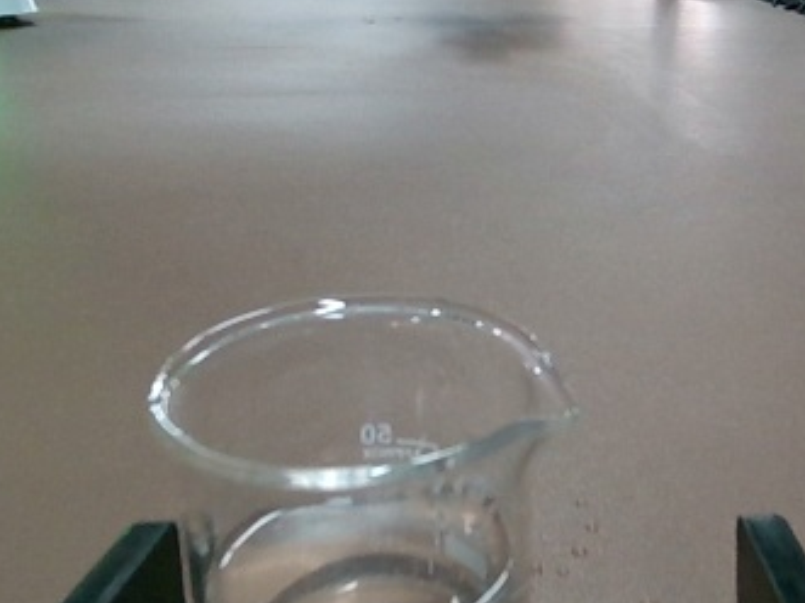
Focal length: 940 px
Input: side-to-side offset of the cup seen at 356,438 from fingertips
Report lengths in m. Positive means left.
Output: +0.029
Input: Checking: how far is the cup seen at 356,438 from my camera right now? Report lengths in m.
Output: 0.222
